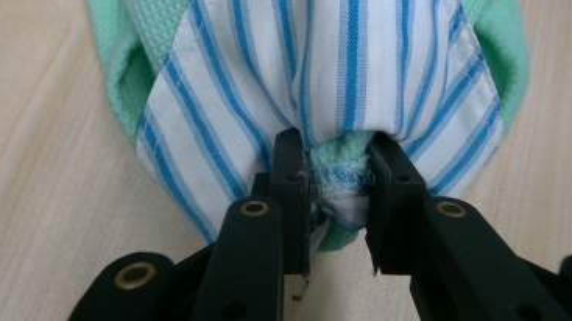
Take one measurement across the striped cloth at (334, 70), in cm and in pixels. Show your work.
Physical size ≈ 9.7 cm
Opposite edges: (146, 105), (478, 45)
Size in the image = √((478 − 146)² + (105 − 45)²) = 337 px
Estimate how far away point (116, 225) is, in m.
0.112
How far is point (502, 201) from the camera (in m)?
0.132
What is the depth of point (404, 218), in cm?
7.7
